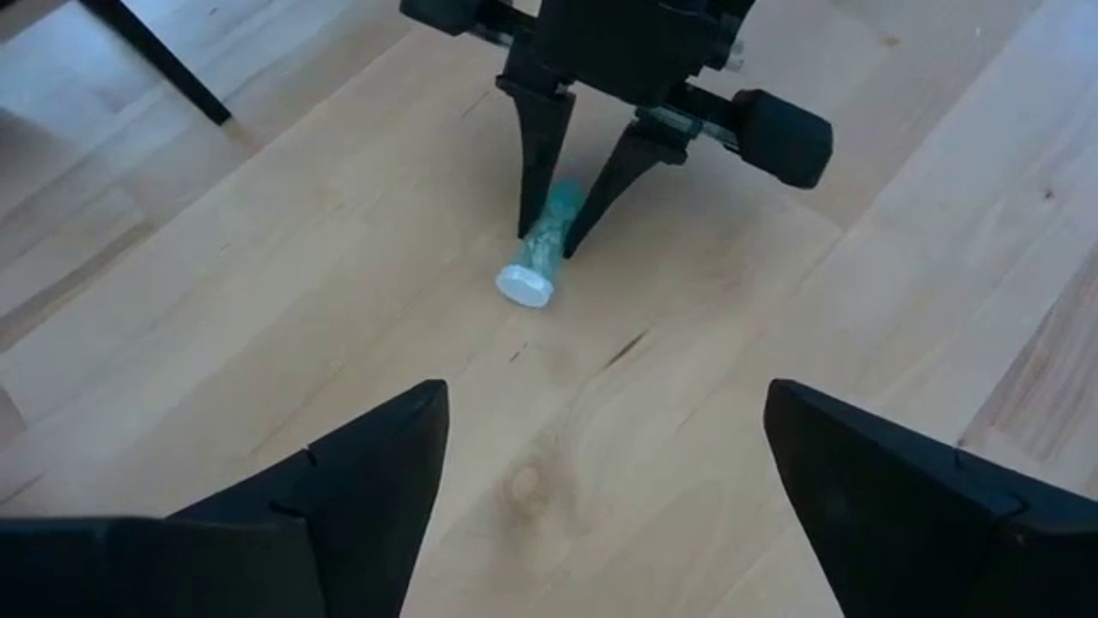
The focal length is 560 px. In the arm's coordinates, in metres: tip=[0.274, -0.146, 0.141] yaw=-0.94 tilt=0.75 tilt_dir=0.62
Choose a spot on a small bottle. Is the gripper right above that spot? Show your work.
Small bottle: pixel (524, 280)
Going straight down, the gripper lands at: (574, 488)
Offset right in the picture ~ -0.023 m
Offset up in the picture ~ 0.091 m
Picture right, in the arm's axes = (cos(yaw), sin(yaw)) = (cos(-0.94), sin(-0.94)) = (0.590, -0.808)
Picture up, in the arm's axes = (-sin(yaw), cos(yaw)) = (0.808, 0.590)
Move = offset right * picture right + offset up * picture up = -0.023 * (0.590, -0.808) + 0.091 * (0.808, 0.590) = (0.060, 0.072) m
Target = tip + move = (0.274, -0.146) + (0.060, 0.072) = (0.334, -0.074) m
Distance to move = sqrt(0.060**2 + 0.072**2) = 0.094 m
Lined up (within 0.02 m)? 0.094 >= 0.02, so no
